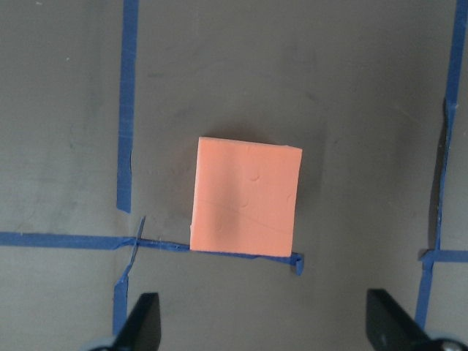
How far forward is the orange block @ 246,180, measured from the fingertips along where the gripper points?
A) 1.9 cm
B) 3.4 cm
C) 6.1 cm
B
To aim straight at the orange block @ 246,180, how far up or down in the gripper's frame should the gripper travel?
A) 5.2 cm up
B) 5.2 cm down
A
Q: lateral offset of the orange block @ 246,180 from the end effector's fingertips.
0.6 cm left
